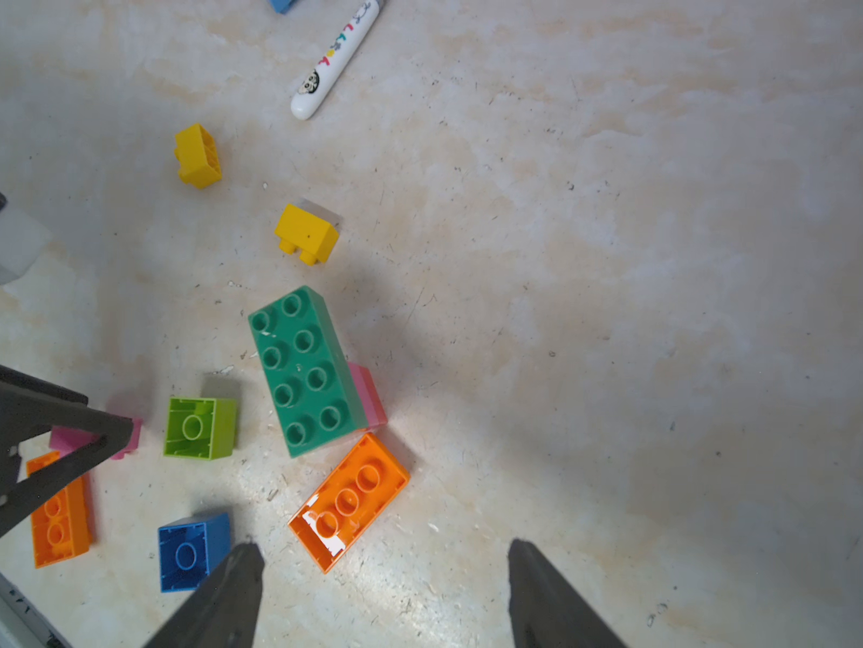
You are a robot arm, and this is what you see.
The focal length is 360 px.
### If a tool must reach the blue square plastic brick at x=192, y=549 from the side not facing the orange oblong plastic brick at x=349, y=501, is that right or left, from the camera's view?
left

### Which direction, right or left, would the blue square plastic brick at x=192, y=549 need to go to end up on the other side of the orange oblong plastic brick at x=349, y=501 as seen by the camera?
right

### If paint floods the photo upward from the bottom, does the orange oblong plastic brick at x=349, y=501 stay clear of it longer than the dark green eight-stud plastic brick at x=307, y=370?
no

